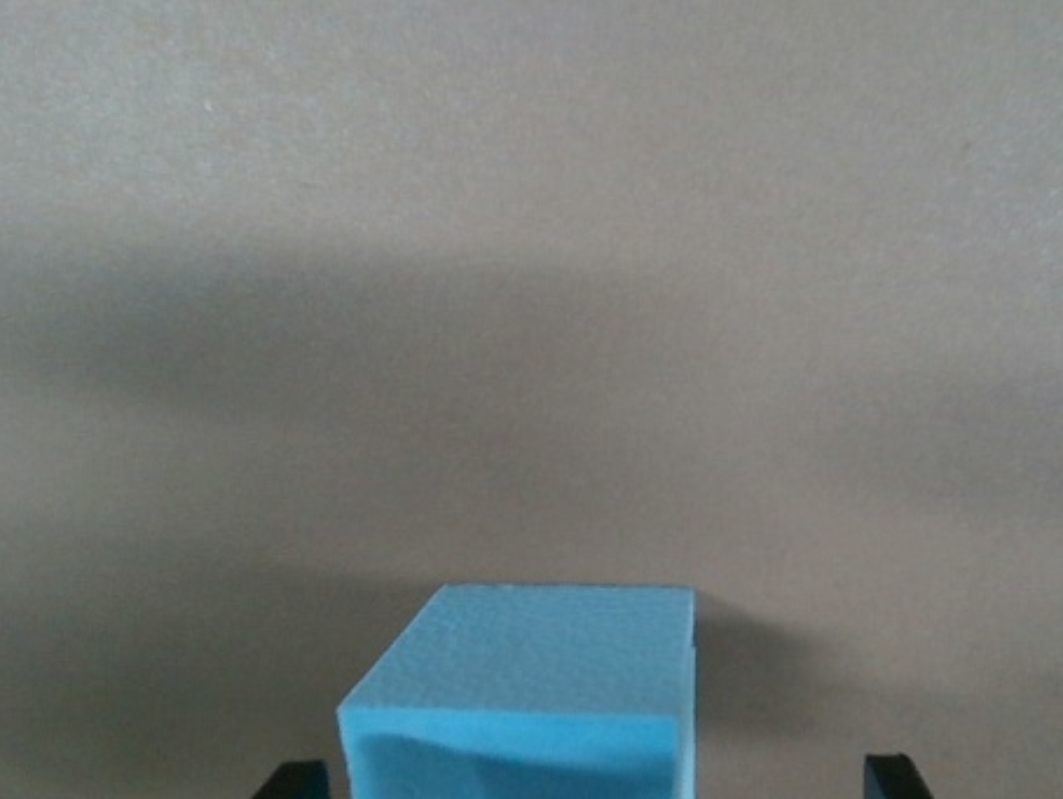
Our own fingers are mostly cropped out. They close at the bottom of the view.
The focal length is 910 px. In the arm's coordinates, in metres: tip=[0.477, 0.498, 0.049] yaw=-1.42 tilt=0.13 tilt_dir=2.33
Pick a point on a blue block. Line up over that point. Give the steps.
Blue block: at (520, 793)
Spot straight below the gripper: (599, 776)
Error right in the image ≈ -0.009 m
Error up in the image ≈ 0.008 m
Image right, in the arm's axes = (cos(yaw), sin(yaw)) = (cos(-1.42), sin(-1.42)) = (0.150, -0.989)
Image up, in the arm's axes = (-sin(yaw), cos(yaw)) = (0.989, 0.150)
Move = error right × image right + error up × image up = -0.009 × (0.150, -0.989) + 0.008 × (0.989, 0.150) = (0.007, 0.010) m
Target = tip + move = (0.477, 0.498) + (0.007, 0.010) = (0.484, 0.508) m
Length of the move = √(0.007² + 0.010²) = 0.012 m
Lined up to begin with (within 0.02 m)? 0.012 < 0.02, so yes
